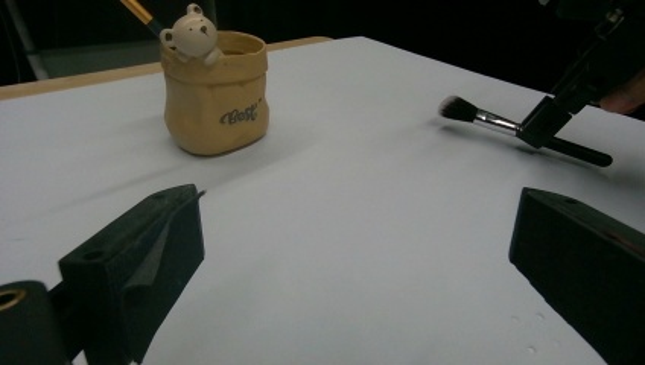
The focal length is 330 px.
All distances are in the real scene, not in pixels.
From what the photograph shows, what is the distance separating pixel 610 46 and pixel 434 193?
16.0 centimetres

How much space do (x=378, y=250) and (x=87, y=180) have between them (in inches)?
8.07

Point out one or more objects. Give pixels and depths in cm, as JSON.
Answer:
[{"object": "tan cup", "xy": [213, 92], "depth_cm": 23.2}]

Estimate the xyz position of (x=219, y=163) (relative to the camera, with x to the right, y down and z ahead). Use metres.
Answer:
(-0.082, -0.017, 0.259)

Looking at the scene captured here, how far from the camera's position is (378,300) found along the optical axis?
17.3 cm

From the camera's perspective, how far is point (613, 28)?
229 millimetres

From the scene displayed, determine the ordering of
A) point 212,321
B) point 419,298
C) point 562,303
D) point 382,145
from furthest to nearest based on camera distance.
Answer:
point 382,145 > point 419,298 > point 212,321 > point 562,303

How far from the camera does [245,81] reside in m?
0.243

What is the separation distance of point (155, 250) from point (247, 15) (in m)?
2.136

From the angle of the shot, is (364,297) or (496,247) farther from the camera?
(496,247)

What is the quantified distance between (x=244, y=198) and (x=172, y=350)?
107 mm

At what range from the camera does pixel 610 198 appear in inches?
10.60

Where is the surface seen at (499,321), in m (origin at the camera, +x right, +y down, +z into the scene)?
(0.091, 0.071, 0.169)

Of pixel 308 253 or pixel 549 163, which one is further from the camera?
pixel 549 163

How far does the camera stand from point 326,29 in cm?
143.5

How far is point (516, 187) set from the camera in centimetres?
27.0

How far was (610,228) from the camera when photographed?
0.218ft

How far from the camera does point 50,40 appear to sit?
50.26 inches
